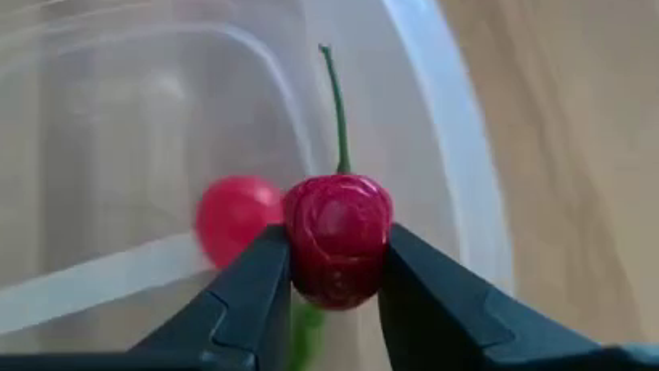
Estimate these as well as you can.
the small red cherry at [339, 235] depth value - 9.2 centimeters
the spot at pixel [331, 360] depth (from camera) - 15.1 centimeters
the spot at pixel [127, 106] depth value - 16.0 centimeters
